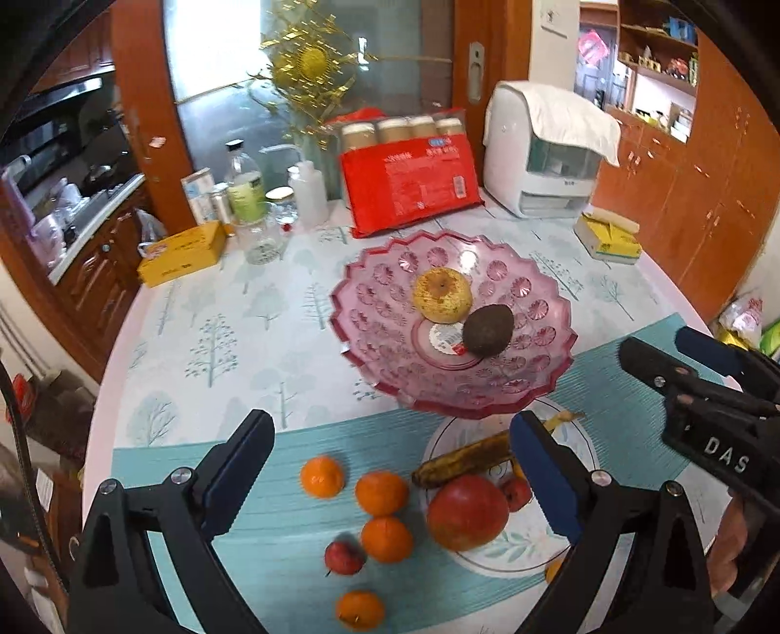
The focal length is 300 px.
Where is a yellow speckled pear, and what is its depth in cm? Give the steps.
Pixel: (443, 295)
Edge pixels: (412, 293), (473, 298)
Span in the image = √((473 - 412)² + (298 - 293)²) = 61 px
Actual span ≈ 7.4 cm
Depth = focal length · actual span / span in the image = 300 · 7.4 / 61 = 36.4 cm
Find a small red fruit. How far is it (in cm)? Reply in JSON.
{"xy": [518, 493], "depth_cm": 22.1}
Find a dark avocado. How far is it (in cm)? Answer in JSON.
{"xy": [484, 328], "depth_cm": 31.9}
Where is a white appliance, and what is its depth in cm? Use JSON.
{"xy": [540, 155], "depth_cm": 45.1}
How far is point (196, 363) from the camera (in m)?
0.353
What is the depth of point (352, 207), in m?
0.477
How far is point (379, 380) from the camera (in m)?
0.256
